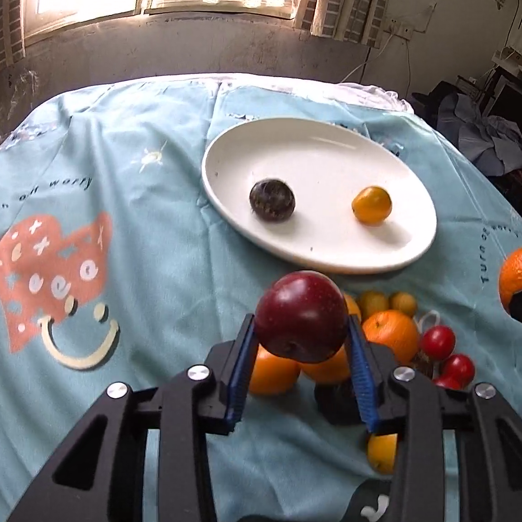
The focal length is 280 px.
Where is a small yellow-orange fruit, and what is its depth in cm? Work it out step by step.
Pixel: (371, 204)
Edge pixels: (357, 220), (387, 191)
Size in pixels = √((387 - 357)² + (220 - 191)²) = 42 px
Physical size ≈ 4.2 cm
Depth = focal length · physical size / size in pixels = 280 · 4.2 / 42 = 28.0 cm
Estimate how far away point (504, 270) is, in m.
0.130
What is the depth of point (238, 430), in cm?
14.1
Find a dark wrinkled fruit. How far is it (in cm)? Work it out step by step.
Pixel: (272, 199)
Edge pixels: (249, 200), (295, 200)
Size in pixels = 295 - 249 = 46 px
Physical size ≈ 4.1 cm
Depth = focal length · physical size / size in pixels = 280 · 4.1 / 46 = 25.0 cm
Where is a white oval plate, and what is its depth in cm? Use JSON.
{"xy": [400, 179], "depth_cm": 33.5}
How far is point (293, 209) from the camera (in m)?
0.254
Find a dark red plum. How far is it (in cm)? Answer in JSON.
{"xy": [300, 315], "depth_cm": 9.9}
